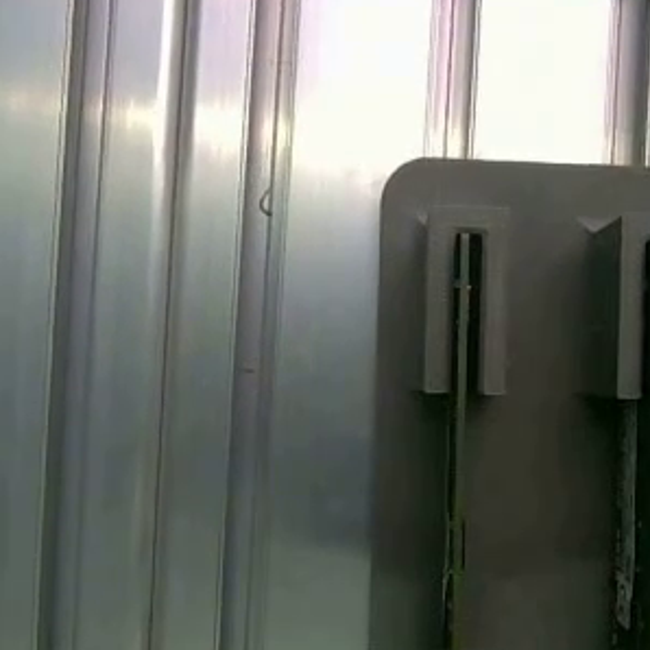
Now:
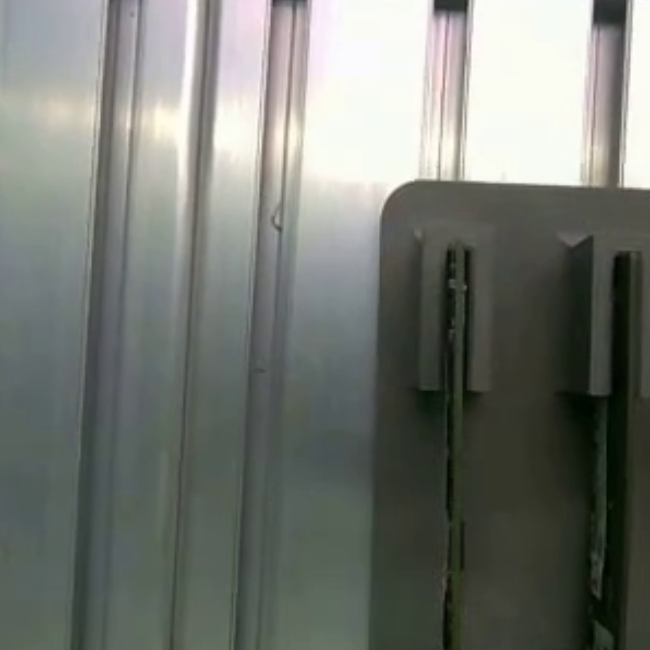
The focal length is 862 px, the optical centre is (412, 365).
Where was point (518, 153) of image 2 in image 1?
[533, 129]
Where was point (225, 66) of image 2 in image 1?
[208, 33]
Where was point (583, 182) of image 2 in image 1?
[606, 160]
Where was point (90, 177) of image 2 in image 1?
[57, 157]
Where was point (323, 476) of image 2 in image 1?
[317, 489]
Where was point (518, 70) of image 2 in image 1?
[533, 37]
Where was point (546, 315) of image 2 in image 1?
[565, 309]
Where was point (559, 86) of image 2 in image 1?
[579, 54]
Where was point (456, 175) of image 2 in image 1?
[465, 154]
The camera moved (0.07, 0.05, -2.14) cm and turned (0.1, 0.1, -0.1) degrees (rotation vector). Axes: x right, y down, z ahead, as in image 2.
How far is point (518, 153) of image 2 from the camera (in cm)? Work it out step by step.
Match in image 1: (533, 129)
Lens distortion: small
Without the rotation = (533, 129) rotated by (-0.1, -0.1, 0.1) degrees = (532, 131)
Shift in y = 131 − 153 = -22 px
Pixels from centre = 131 − 365 = -234 px
Depth = (focal length × move down − pixels from centre × move ahead) ÷ shift = (862 × 0.05 − (-234) × (-2.14)) ÷ (-22) = (43.1 − 500.76) ÷ (-22) = -457.66 ÷ (-22) = 20.8 cm
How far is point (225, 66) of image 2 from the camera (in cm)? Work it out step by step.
Match in image 1: (208, 33)
Lens distortion: small
Without the rotation = (208, 33) rotated by (-0.1, -0.1, 0.1) degrees = (207, 34)
Shift in y = 34 − 66 = -32 px
Pixels from centre = 34 − 365 = -331 px
Depth = (focal length × move down − pixels from centre × move ahead) ÷ shift = (862 × 0.05 − (-331) × (-2.14)) ÷ (-32) = (43.1 − 708.34) ÷ (-32) = -665.24 ÷ (-32) = 20.8 cm
